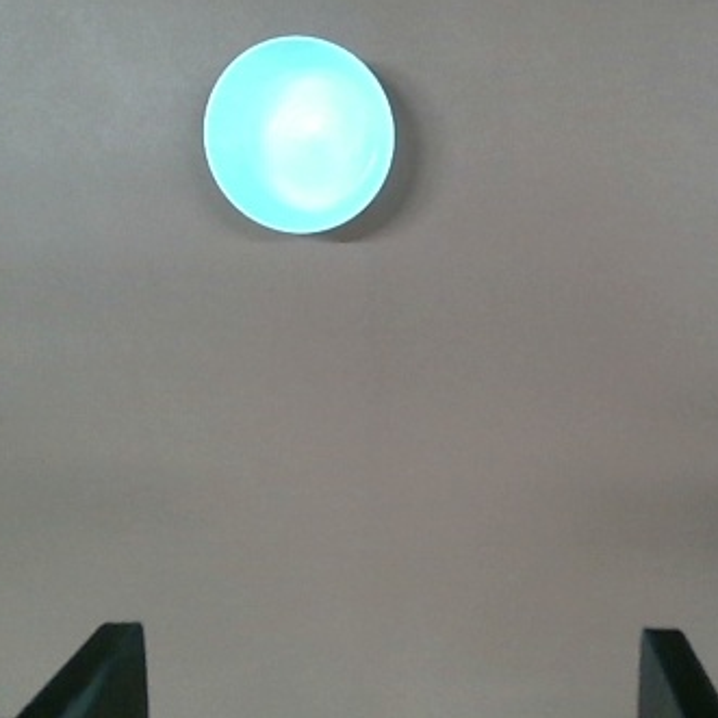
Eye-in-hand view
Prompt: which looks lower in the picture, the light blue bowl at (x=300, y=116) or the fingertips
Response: the fingertips

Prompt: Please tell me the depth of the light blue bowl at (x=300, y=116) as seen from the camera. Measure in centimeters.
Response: 55.1

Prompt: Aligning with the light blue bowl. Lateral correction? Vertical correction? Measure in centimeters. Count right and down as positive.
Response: [-8.8, -16.2]

